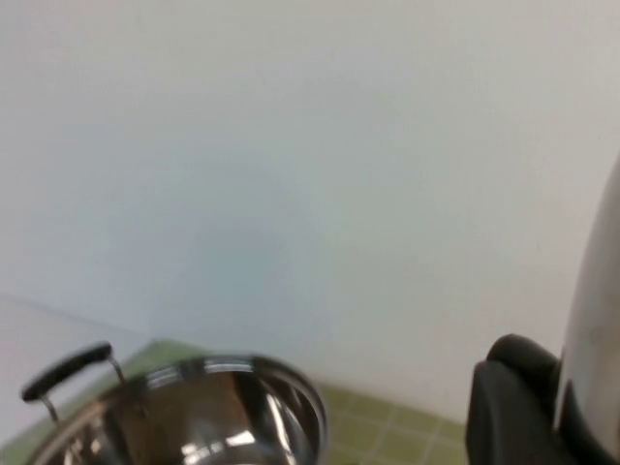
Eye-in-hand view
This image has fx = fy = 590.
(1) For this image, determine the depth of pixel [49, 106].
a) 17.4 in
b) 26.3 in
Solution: b) 26.3 in
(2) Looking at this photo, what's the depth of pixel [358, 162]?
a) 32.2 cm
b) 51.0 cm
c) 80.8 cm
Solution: b) 51.0 cm
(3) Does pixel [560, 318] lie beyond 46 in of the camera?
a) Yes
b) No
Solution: b) No
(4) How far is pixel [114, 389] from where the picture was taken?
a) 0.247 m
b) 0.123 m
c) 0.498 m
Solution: c) 0.498 m
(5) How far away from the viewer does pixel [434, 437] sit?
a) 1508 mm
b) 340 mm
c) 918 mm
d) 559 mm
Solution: d) 559 mm
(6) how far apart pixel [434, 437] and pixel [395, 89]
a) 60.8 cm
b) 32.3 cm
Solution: b) 32.3 cm
